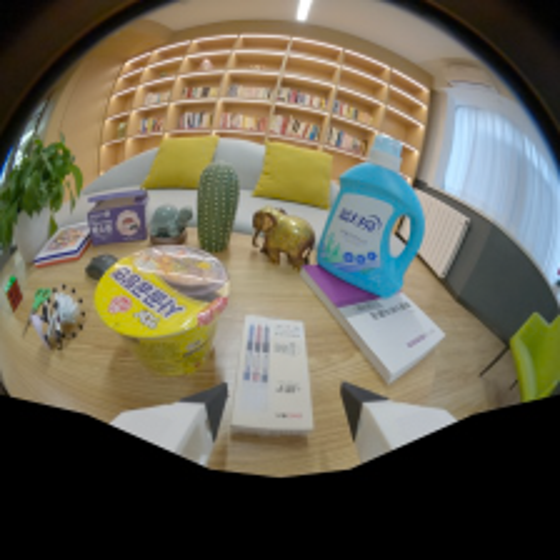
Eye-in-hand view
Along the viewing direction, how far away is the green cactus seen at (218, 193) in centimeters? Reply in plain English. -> The camera is separated from the green cactus seen at (218, 193) by 36.0 centimetres.
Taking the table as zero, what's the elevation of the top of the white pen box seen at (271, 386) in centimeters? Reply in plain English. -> The top of the white pen box seen at (271, 386) is 2.6 centimetres above the table.
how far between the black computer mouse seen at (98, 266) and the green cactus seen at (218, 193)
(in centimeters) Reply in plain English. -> The black computer mouse seen at (98, 266) and the green cactus seen at (218, 193) are 26.1 centimetres apart.
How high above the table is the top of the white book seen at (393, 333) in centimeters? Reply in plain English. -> The top of the white book seen at (393, 333) is 1.9 centimetres above the table.
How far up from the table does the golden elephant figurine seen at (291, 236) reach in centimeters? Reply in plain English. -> In this pose, the height of the golden elephant figurine seen at (291, 236) is 9.7 centimetres.
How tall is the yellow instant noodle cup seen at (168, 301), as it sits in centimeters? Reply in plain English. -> In this pose, the height of the yellow instant noodle cup seen at (168, 301) is 9.9 centimetres.
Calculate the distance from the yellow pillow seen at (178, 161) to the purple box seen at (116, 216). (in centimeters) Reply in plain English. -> The segment joining the yellow pillow seen at (178, 161) and the purple box seen at (116, 216) has a length of 85.1 centimetres.
